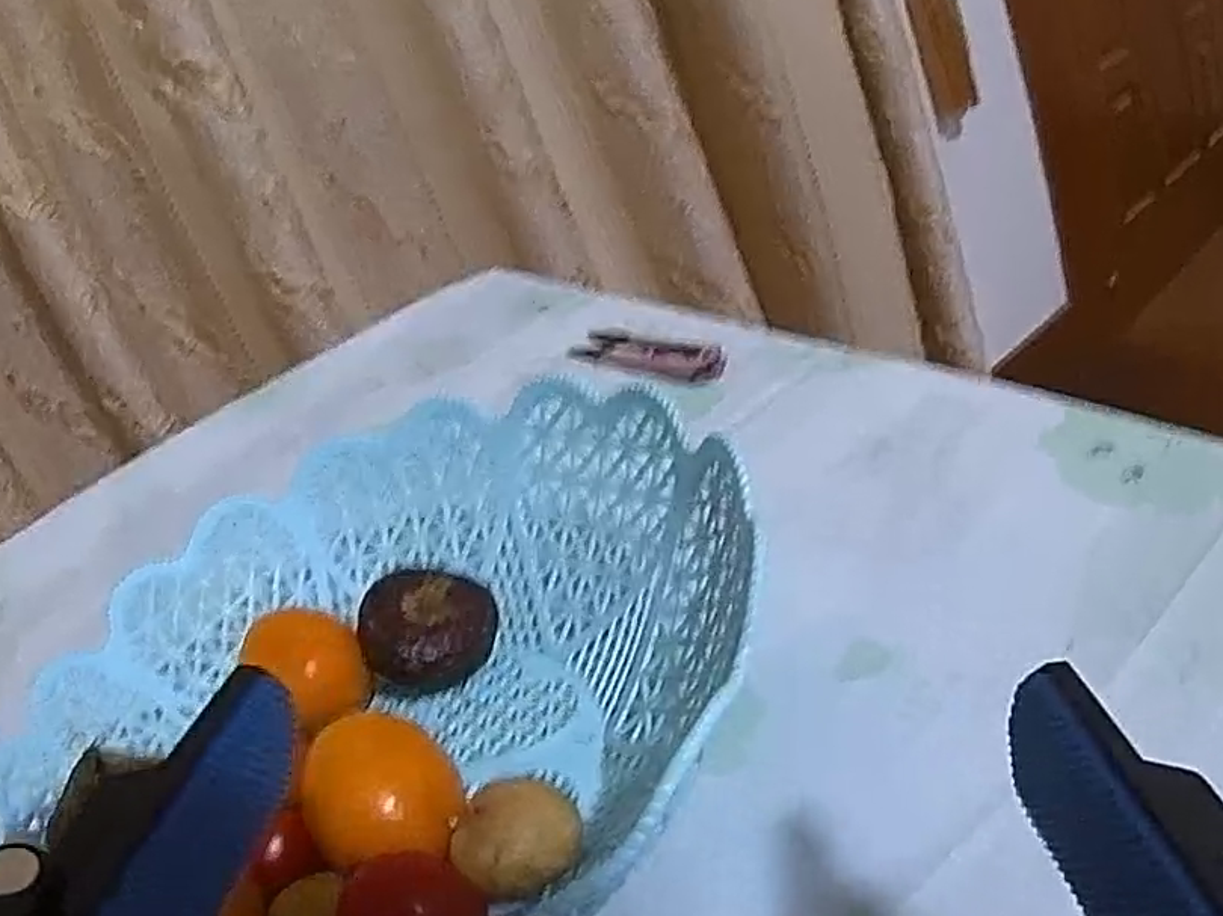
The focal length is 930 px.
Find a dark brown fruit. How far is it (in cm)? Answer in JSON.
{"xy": [431, 627], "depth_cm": 24.1}
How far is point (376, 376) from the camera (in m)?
0.50
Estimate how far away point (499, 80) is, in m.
0.75
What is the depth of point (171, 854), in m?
0.07
